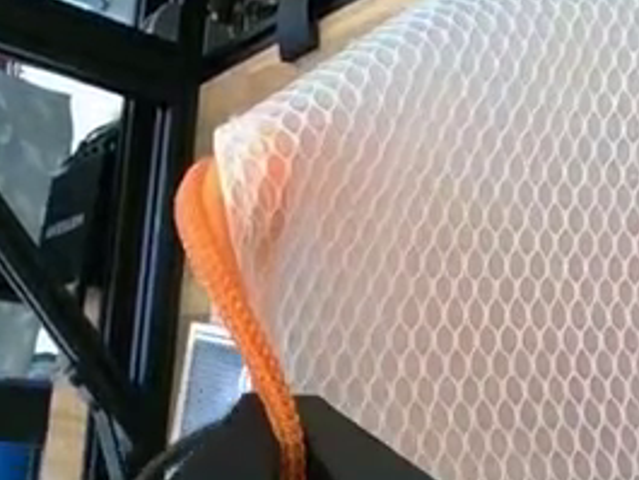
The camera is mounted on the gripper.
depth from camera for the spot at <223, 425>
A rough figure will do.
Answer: 9cm
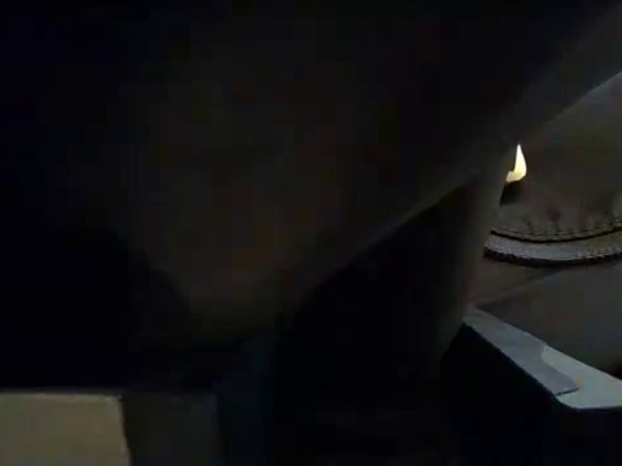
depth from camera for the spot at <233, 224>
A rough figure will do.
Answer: 6cm
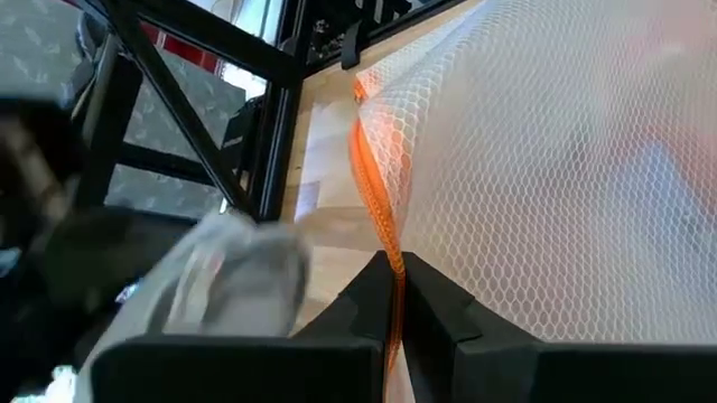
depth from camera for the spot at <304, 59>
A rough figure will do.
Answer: 51cm
